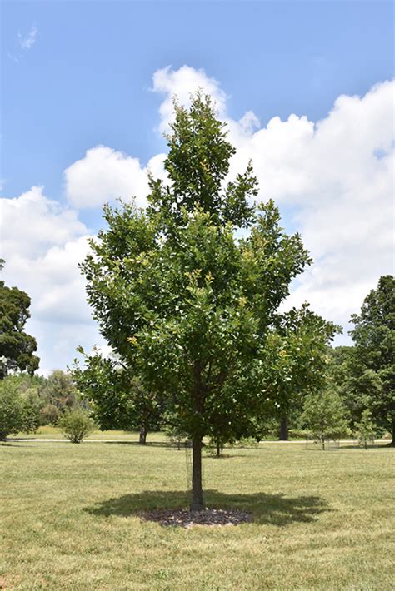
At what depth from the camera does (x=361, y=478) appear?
64.0 ft

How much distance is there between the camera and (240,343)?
10680 millimetres

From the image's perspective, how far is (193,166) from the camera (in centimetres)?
1379

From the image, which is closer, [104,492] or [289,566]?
[289,566]

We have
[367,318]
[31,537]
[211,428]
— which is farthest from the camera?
[367,318]

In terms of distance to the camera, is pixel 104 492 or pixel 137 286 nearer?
pixel 137 286

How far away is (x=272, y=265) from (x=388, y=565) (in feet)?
23.0

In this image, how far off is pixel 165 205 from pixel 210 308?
16.1 feet

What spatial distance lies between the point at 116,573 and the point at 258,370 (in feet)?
16.2

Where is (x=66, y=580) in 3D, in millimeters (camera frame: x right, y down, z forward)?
(-2043, 4442, 7480)

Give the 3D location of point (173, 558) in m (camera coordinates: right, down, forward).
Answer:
(-0.43, 4.74, 8.67)

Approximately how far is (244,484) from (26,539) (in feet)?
32.9

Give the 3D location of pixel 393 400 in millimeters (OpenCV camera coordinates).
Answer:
(17086, 9178, 41844)

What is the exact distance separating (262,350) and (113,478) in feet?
39.5

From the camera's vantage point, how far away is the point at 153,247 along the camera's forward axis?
13258mm

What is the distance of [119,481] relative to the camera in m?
19.0

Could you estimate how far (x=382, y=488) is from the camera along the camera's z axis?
1666 centimetres

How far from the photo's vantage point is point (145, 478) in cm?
2000

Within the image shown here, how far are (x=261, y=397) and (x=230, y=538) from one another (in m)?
3.18

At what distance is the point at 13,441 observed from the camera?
46.7 meters

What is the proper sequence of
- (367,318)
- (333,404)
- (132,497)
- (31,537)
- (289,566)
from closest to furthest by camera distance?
1. (289,566)
2. (31,537)
3. (132,497)
4. (333,404)
5. (367,318)

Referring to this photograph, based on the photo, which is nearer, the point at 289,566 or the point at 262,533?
the point at 289,566

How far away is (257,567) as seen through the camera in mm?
8102
